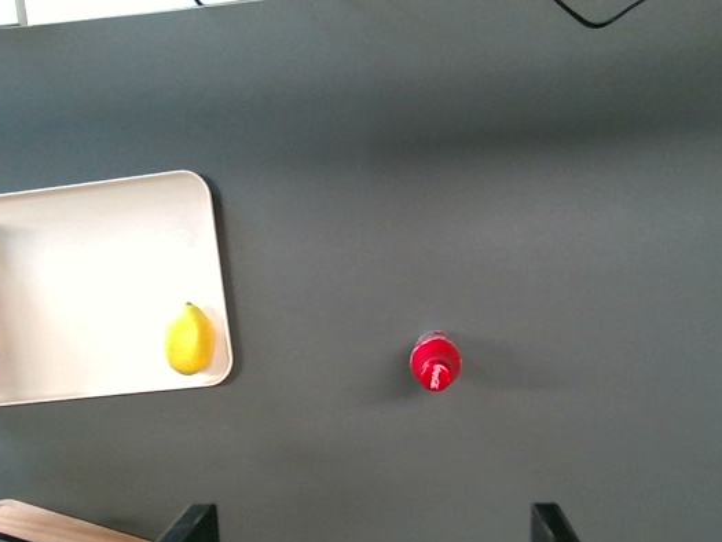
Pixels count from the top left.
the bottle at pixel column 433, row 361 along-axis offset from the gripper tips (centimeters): 34.0
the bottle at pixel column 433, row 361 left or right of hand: right
